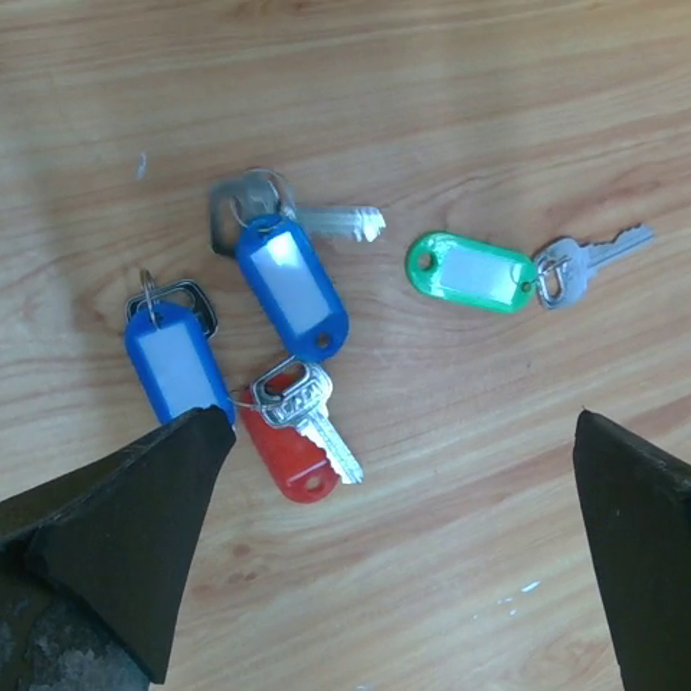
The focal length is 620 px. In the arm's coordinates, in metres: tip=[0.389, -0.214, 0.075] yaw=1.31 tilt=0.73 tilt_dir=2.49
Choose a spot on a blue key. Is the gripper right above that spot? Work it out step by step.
Blue key: at (275, 255)
Spot straight below the gripper: (333, 362)
Offset right in the image ≈ -0.020 m
Offset up in the image ≈ 0.037 m
Image right, in the arm's axes = (cos(yaw), sin(yaw)) = (cos(1.31), sin(1.31)) = (0.258, 0.966)
Image up, in the arm's axes = (-sin(yaw), cos(yaw)) = (-0.966, 0.258)
Move = offset right × image right + offset up × image up = -0.020 × (0.258, 0.966) + 0.037 × (-0.966, 0.258) = (-0.041, -0.010) m
Target = tip + move = (0.389, -0.214) + (-0.041, -0.010) = (0.348, -0.224) m
Distance to move = √((-0.041)² + (-0.010)²) = 0.042 m
Lined up (within 0.02 m)? 0.042 ≥ 0.02, so no
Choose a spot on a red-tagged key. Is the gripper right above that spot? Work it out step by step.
Red-tagged key: at (292, 457)
Spot straight below the gripper: (333, 362)
Offset right in the image ≈ -0.015 m
Offset up in the image ≈ -0.031 m
Image right, in the arm's axes = (cos(yaw), sin(yaw)) = (cos(1.31), sin(1.31)) = (0.258, 0.966)
Image up, in the arm's axes = (-sin(yaw), cos(yaw)) = (-0.966, 0.258)
Move = offset right × image right + offset up × image up = -0.015 × (0.258, 0.966) + (-0.031) × (-0.966, 0.258) = (0.026, -0.022) m
Target = tip + move = (0.389, -0.214) + (0.026, -0.022) = (0.415, -0.236) m
Distance to move = √(0.026² + (-0.022)²) = 0.034 m
Lined up (within 0.02 m)? 0.034 ≥ 0.02, so no
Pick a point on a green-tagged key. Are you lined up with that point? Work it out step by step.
Green-tagged key: at (467, 272)
Spot straight below the gripper: (333, 362)
Offset right in the image ≈ 0.045 m
Offset up in the image ≈ 0.030 m
Image right, in the arm's axes = (cos(yaw), sin(yaw)) = (cos(1.31), sin(1.31)) = (0.258, 0.966)
Image up, in the arm's axes = (-sin(yaw), cos(yaw)) = (-0.966, 0.258)
Move = offset right × image right + offset up × image up = 0.045 × (0.258, 0.966) + 0.030 × (-0.966, 0.258) = (-0.017, 0.051) m
Target = tip + move = (0.389, -0.214) + (-0.017, 0.051) = (0.372, -0.163) m
Distance to move = √((-0.017)² + 0.051²) = 0.054 m
Lined up (within 0.02 m)? 0.054 ≥ 0.02, so no
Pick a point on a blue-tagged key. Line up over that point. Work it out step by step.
Blue-tagged key: at (170, 327)
Spot straight below the gripper: (333, 362)
Offset right in the image ≈ -0.050 m
Offset up in the image ≈ 0.016 m
Image right, in the arm's axes = (cos(yaw), sin(yaw)) = (cos(1.31), sin(1.31)) = (0.258, 0.966)
Image up, in the arm's axes = (-sin(yaw), cos(yaw)) = (-0.966, 0.258)
Move = offset right × image right + offset up × image up = -0.050 × (0.258, 0.966) + 0.016 × (-0.966, 0.258) = (-0.028, -0.044) m
Target = tip + move = (0.389, -0.214) + (-0.028, -0.044) = (0.361, -0.258) m
Distance to move = √((-0.028)² + (-0.044)²) = 0.052 m
Lined up to begin with (within 0.02 m)? 0.052 ≥ 0.02, so no
